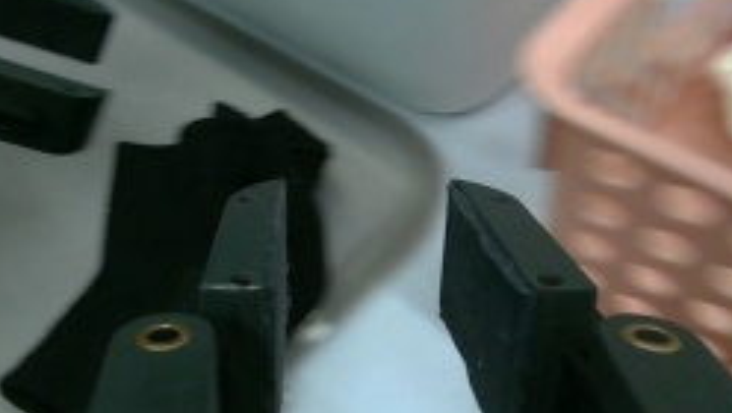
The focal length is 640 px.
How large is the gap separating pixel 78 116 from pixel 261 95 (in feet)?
0.299

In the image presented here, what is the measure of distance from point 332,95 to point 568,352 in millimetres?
189

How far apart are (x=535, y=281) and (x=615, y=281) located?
0.325 ft

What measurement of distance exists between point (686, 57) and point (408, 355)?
12.6 centimetres

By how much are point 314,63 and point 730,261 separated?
0.170 metres

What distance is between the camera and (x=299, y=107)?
0.251 m

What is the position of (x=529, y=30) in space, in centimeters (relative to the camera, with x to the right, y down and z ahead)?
(5.7, -6.2, 22.9)

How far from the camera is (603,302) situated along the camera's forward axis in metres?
0.175

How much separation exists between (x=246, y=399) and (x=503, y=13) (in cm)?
16.7

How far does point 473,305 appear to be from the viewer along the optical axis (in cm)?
9.1

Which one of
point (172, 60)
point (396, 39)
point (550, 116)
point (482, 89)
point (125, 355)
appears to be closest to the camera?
point (125, 355)

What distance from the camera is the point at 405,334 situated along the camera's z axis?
192 mm

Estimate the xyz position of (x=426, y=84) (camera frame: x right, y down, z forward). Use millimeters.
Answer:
(21, -43, 226)

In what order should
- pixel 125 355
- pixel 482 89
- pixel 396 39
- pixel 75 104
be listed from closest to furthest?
pixel 125 355 < pixel 75 104 < pixel 396 39 < pixel 482 89

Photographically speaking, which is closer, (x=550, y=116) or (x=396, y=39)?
(x=550, y=116)

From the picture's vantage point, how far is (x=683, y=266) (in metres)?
0.143

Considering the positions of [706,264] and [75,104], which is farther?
[75,104]

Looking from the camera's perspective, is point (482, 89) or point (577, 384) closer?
point (577, 384)

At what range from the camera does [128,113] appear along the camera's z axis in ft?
0.847

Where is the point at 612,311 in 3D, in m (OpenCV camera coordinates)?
(0.064, 0.027, 0.175)

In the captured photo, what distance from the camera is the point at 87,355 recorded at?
0.190 meters

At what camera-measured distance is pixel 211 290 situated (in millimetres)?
73

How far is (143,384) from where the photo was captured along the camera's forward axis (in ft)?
0.198
